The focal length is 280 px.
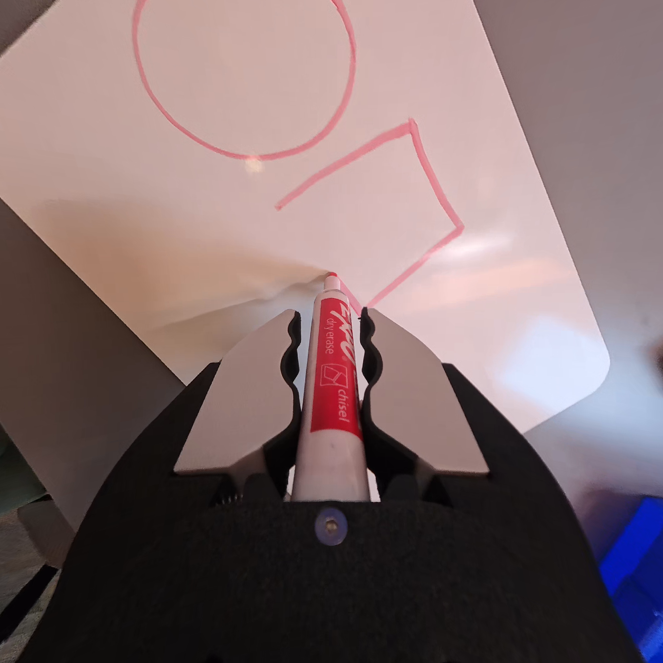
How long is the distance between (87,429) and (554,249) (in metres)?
0.301

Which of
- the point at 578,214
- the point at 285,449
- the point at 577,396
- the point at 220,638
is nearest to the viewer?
the point at 220,638

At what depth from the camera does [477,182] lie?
148 mm

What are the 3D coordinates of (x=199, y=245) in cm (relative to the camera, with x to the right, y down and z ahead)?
(-7.0, -4.6, 14.7)

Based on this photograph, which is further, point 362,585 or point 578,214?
point 578,214

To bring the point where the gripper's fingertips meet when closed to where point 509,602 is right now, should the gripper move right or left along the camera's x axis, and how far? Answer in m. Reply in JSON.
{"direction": "right", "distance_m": 0.027}

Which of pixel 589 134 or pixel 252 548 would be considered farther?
pixel 589 134

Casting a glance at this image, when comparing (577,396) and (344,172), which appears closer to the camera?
(344,172)

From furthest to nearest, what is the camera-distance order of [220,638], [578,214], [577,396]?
[577,396] > [578,214] > [220,638]

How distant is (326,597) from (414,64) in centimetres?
19.3

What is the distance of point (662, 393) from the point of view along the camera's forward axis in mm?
196

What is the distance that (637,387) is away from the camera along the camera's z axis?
0.193 metres

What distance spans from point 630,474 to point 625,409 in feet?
0.206

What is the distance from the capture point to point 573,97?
14.0cm

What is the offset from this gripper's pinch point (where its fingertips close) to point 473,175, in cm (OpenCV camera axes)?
(7.5, -7.4, 0.3)

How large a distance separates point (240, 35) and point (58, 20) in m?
0.076

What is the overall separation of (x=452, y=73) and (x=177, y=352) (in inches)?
8.00

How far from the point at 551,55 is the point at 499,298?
119 millimetres

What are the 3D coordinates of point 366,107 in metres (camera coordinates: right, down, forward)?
(0.017, -0.109, 0.135)

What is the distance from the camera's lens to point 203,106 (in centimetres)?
13.0

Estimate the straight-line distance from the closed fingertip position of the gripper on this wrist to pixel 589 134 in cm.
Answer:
16.6

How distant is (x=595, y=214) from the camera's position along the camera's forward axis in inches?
6.22

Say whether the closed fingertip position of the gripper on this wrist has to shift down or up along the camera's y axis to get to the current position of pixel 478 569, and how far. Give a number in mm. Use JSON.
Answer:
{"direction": "down", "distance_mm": 46}

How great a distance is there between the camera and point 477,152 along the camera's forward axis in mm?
144

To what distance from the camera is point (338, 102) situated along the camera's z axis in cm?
13.3

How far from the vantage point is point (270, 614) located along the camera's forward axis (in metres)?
0.040

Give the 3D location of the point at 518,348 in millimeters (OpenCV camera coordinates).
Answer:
(119, 11, 177)
